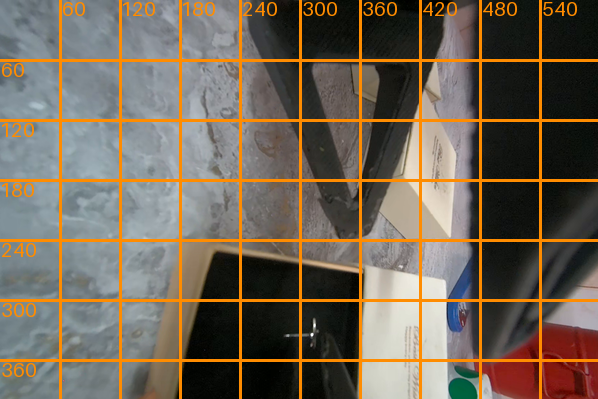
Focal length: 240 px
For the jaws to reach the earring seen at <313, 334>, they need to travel one millimetre left, three millimetres up and five millimetres forward.
